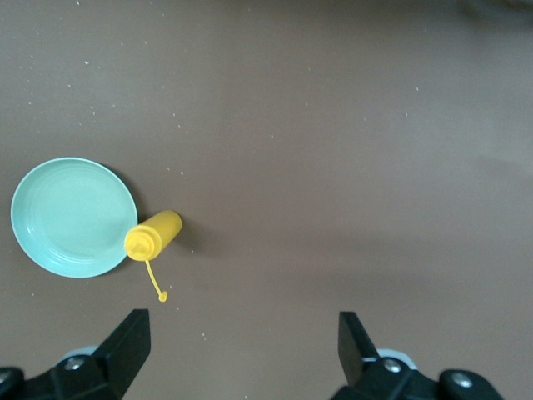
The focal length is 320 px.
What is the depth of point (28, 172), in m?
0.500
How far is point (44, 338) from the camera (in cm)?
56.9
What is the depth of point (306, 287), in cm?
58.1
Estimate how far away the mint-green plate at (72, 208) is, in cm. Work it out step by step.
Real size ≈ 19.8 cm
Edge pixels: (53, 271), (92, 161)
Apparent size = √((92 − 53)² + (271 − 161)²) = 117 px
Distance from the camera = focal length × real size / apparent size = 320 × 19.8 / 117 = 54.2 cm
